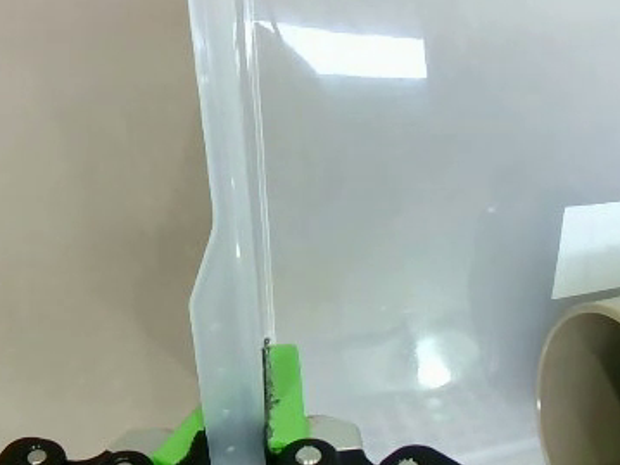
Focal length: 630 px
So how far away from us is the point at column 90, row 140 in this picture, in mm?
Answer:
~202 mm
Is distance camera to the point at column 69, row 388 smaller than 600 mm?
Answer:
Yep
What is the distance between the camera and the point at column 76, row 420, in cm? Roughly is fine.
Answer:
~25 cm
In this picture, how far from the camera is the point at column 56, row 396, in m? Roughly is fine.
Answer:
~0.24 m
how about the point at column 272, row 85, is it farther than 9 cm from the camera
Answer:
Yep
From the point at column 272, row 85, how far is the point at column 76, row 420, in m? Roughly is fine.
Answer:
~0.17 m
